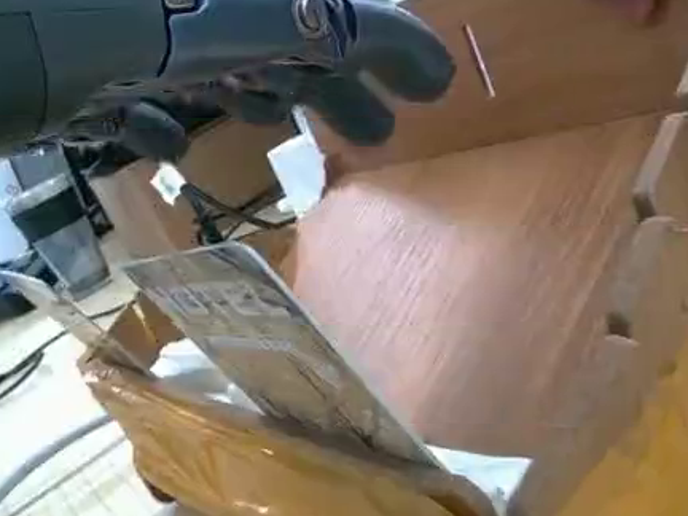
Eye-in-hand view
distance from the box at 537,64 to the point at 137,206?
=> 25.0 inches.
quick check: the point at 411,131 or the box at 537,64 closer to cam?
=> The box at 537,64.
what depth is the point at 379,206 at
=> 11.6 inches.
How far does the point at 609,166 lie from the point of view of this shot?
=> 8.8 inches.
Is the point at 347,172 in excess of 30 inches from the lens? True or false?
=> False.
